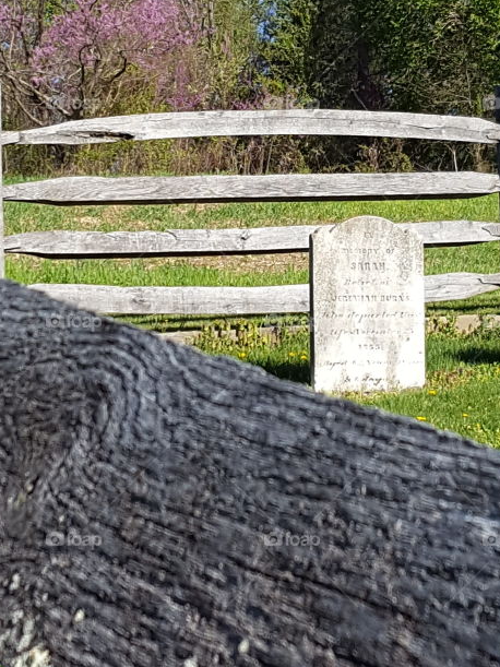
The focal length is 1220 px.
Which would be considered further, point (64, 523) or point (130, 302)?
point (130, 302)

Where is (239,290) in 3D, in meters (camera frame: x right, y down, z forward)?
(-0.08, -0.34, 9.57)

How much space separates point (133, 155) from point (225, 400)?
1906cm

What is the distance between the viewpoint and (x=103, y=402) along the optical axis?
87 cm

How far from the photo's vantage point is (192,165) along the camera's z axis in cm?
1940

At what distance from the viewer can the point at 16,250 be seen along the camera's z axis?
9.48 metres

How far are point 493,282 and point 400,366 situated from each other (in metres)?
2.30

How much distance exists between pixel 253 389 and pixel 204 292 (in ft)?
28.3

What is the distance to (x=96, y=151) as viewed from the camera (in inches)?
794

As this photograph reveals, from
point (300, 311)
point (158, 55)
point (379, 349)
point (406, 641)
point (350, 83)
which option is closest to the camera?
point (406, 641)

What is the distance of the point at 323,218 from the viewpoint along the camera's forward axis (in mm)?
17183

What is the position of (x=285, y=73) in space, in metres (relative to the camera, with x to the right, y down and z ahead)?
(0.87, -6.36, 29.53)

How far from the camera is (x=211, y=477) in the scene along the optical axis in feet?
2.53

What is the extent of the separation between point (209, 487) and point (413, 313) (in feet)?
24.9

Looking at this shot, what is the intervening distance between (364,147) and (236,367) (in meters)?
21.7

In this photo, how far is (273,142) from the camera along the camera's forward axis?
67.4 feet

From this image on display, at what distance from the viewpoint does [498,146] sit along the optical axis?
10509 millimetres

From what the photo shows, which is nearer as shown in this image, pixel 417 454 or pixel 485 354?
pixel 417 454

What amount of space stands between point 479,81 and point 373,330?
17644 millimetres

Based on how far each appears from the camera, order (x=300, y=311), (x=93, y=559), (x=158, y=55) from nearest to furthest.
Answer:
1. (x=93, y=559)
2. (x=300, y=311)
3. (x=158, y=55)

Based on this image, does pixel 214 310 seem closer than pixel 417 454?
No

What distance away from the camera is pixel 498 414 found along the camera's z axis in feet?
24.1

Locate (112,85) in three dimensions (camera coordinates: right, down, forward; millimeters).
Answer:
(-2606, -4712, 23002)
